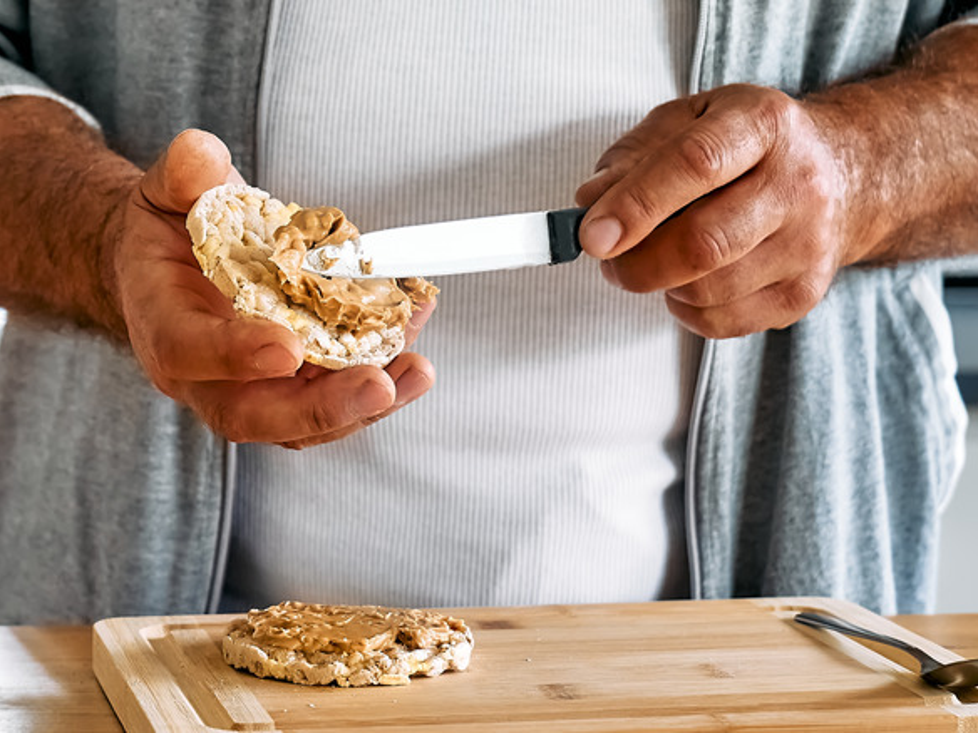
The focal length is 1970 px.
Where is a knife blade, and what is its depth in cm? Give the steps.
Location: (454, 246)
Edges: (303, 263), (578, 233)
Size in pixels = √((578 - 303)² + (263 - 233)²) = 277 px
Physical size ≈ 11.0 cm
Depth = focal length × physical size / size in pixels = 1970 × 11.0 / 277 = 78.2 cm
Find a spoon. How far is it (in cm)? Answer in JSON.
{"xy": [926, 663], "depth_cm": 78.3}
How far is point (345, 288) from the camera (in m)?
0.794
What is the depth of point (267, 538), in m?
0.940
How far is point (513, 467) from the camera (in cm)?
92.3
